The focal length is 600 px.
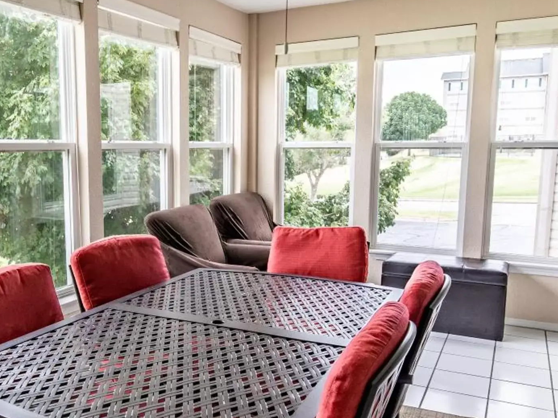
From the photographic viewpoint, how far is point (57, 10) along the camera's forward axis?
3.16m

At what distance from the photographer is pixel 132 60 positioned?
13.1ft

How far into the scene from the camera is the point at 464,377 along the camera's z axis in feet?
12.1

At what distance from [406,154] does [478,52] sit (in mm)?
882

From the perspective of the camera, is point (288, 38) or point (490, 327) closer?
point (490, 327)

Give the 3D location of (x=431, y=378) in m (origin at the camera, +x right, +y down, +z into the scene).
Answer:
(0.89, 1.02, 3.66)

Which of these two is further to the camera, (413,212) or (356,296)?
(413,212)

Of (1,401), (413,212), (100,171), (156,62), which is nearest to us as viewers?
(1,401)

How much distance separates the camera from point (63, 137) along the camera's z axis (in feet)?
11.0

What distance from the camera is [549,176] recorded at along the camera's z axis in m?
4.81

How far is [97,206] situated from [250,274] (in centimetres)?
119

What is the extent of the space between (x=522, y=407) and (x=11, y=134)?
3.02 metres

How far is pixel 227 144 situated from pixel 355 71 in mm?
1208

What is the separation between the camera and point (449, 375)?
3.71 meters

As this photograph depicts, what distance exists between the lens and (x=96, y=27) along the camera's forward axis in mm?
3474

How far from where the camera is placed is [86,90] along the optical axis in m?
3.38

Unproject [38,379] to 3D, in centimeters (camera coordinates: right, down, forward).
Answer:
(-61, 43, 143)

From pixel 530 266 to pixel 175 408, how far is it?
4.06 m

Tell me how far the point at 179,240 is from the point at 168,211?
216mm

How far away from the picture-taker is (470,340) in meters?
4.44

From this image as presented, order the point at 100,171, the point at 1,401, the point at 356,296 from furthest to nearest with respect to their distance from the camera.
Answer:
the point at 100,171
the point at 356,296
the point at 1,401

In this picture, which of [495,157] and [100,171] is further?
[495,157]

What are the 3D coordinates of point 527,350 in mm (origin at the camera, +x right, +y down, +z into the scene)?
(1647, 974, 4282)
